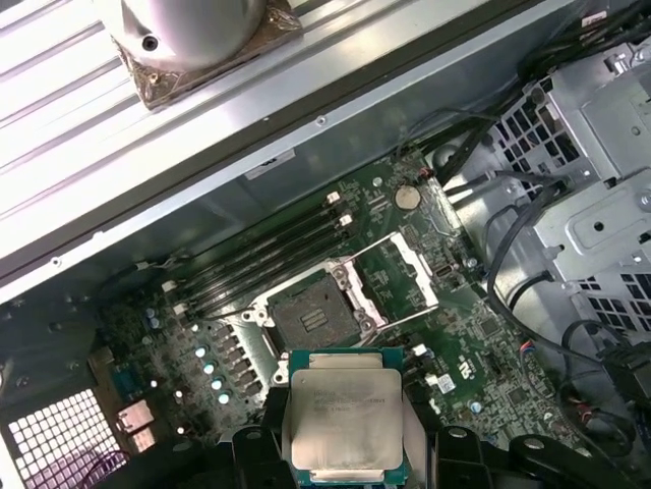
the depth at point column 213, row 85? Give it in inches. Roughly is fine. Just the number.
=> 15
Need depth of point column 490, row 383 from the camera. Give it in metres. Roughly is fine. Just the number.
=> 0.32
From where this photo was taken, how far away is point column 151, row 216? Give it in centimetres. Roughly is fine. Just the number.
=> 18
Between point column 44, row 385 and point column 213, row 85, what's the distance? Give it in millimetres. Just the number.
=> 274
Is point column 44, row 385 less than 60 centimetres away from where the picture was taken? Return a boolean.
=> True
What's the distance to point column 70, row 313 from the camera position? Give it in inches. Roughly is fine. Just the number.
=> 10
